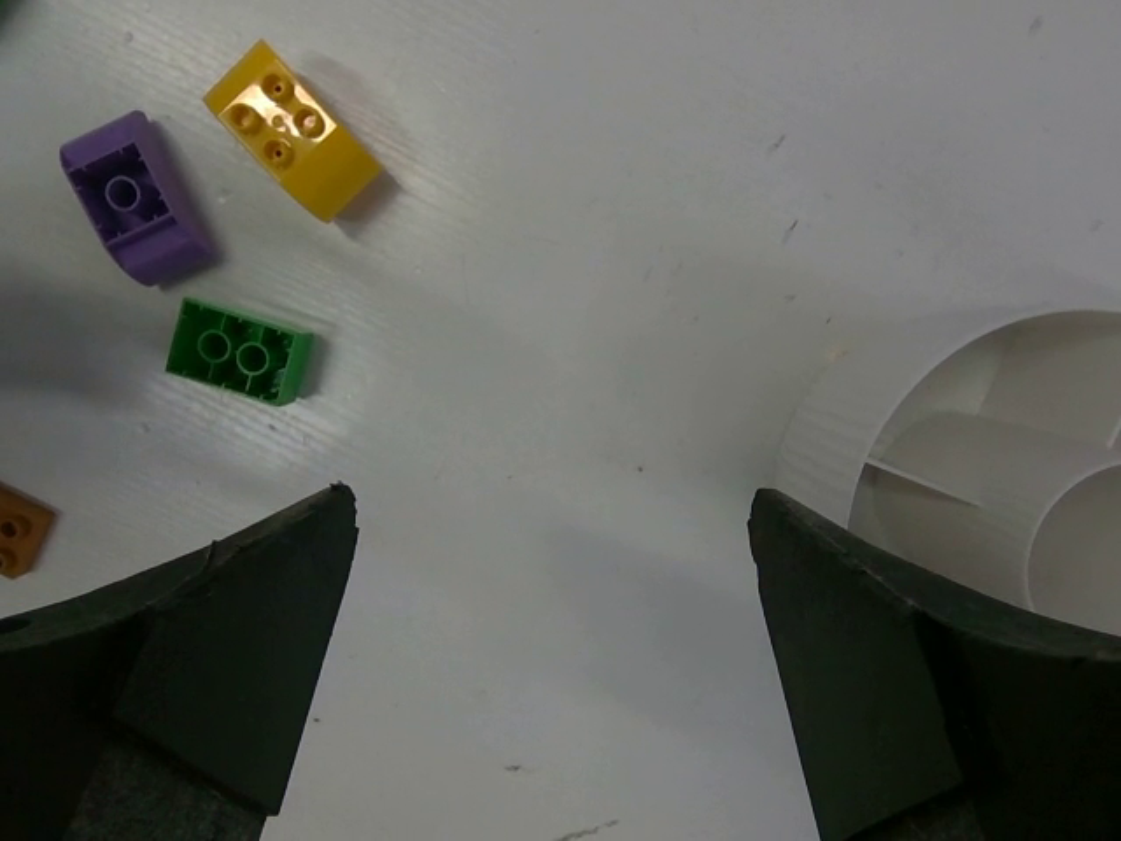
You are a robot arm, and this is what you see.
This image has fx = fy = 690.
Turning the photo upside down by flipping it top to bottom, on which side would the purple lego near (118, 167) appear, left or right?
left

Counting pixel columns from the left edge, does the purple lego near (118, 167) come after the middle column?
no

